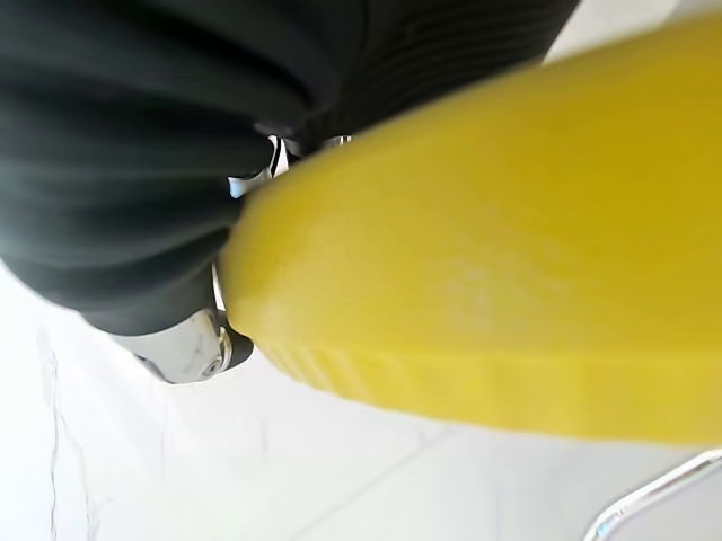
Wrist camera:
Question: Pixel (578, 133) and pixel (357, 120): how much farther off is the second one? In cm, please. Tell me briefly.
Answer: About 3.2cm.

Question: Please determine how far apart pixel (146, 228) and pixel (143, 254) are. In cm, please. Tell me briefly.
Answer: ~0.6cm

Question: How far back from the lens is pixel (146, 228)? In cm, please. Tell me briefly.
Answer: The camera is 6.2cm from pixel (146, 228).

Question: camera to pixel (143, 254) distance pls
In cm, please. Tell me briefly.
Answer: It's 6.6cm away.

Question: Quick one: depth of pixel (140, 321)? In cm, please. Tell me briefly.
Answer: About 8.5cm.

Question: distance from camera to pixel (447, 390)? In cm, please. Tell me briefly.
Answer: Around 7.3cm.

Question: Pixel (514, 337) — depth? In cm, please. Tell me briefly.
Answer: Somewhere near 5.7cm.

